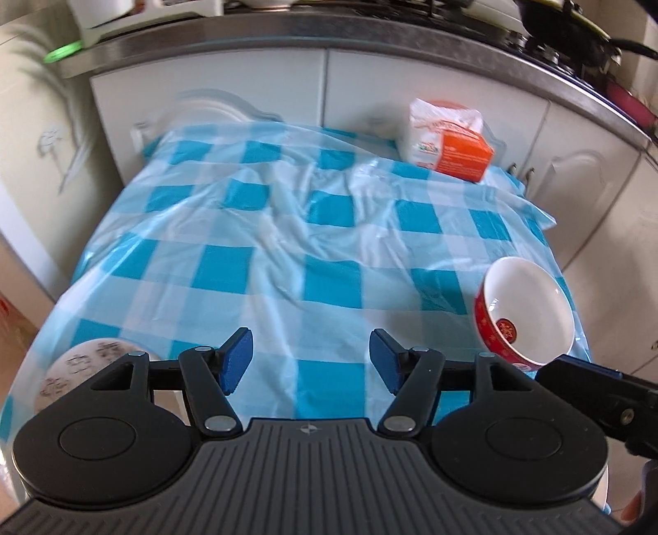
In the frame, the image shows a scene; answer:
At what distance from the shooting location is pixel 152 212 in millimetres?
322

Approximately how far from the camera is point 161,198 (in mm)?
339

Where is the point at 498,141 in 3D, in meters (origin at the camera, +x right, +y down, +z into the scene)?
(0.326, -0.208, 0.440)

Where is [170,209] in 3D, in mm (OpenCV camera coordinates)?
(-165, -59, 325)

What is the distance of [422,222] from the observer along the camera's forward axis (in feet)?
1.129

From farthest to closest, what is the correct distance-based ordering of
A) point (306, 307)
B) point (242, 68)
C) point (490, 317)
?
1. point (242, 68)
2. point (306, 307)
3. point (490, 317)

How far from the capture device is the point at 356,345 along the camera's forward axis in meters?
0.244

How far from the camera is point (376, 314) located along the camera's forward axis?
26.3cm

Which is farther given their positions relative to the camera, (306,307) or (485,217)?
(485,217)

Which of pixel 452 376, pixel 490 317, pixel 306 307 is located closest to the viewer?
pixel 452 376

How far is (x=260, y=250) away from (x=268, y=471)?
261 millimetres

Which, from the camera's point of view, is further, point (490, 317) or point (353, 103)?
point (353, 103)

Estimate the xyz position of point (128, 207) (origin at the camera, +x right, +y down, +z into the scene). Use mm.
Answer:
(-224, -64, 321)

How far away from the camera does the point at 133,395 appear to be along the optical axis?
2.48 inches

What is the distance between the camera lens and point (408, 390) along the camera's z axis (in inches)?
2.89

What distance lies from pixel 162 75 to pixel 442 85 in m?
0.423

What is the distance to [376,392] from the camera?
21.9 cm

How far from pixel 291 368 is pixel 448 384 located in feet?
0.528

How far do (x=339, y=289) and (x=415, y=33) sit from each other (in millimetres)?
339

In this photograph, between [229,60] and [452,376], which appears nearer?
[452,376]

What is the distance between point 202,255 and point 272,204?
10.0 cm

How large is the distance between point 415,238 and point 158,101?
1.415 ft

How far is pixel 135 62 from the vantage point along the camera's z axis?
0.335 m
